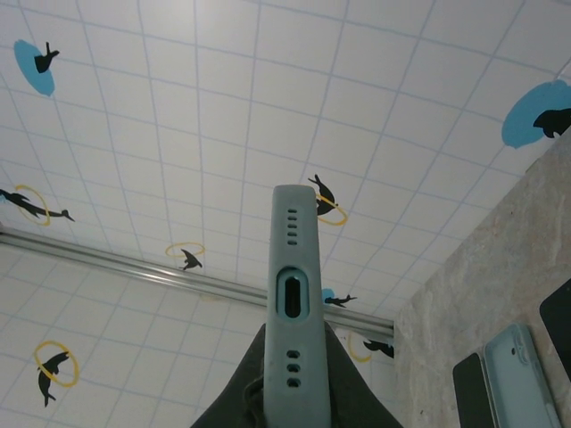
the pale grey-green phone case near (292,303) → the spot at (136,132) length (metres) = 0.54
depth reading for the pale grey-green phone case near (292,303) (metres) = 0.08
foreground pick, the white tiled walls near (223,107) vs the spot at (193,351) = white tiled walls near (223,107)
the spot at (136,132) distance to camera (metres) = 0.54
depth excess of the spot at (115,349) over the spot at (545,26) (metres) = 0.37
